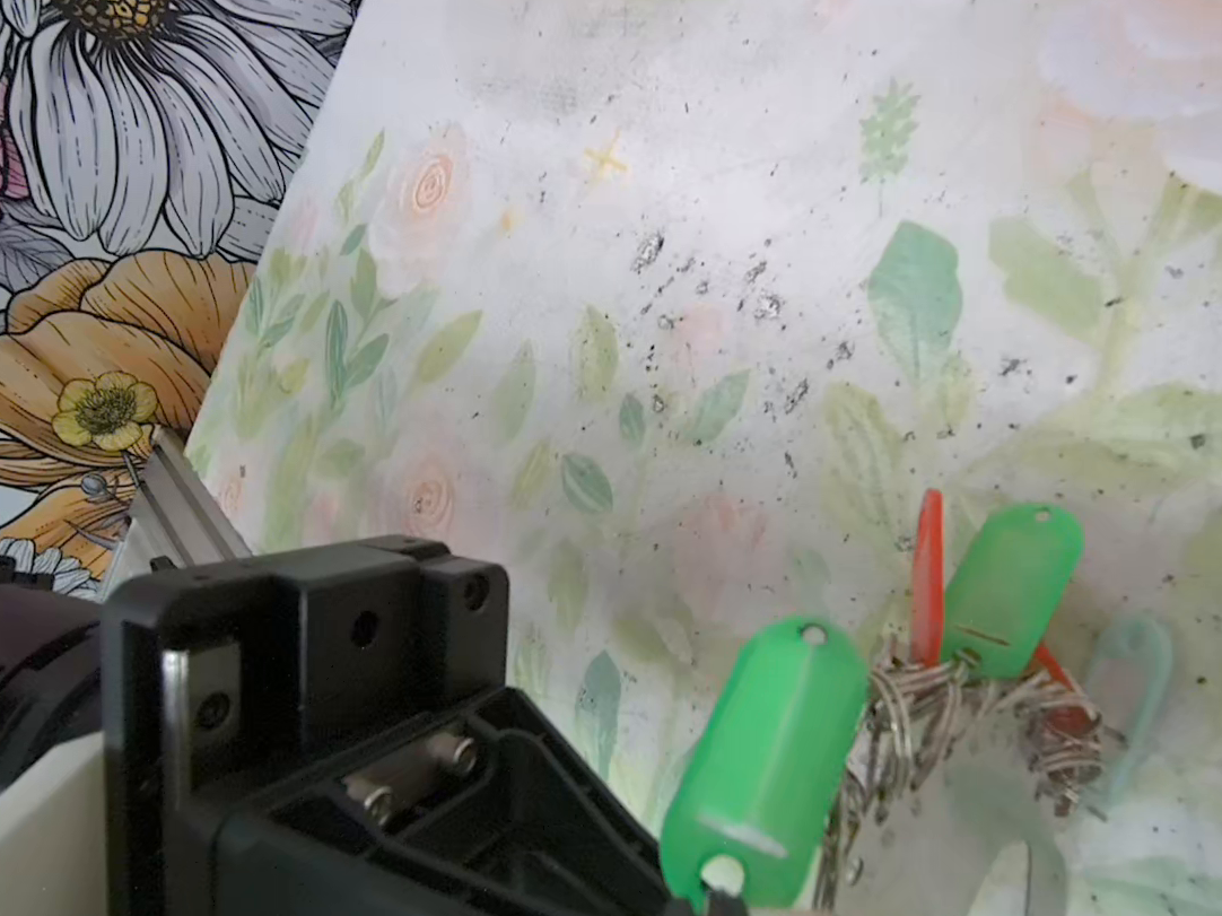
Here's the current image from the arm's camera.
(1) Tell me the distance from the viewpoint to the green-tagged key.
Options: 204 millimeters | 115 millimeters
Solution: 115 millimeters
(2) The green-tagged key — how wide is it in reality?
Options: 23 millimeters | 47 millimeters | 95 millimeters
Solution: 23 millimeters
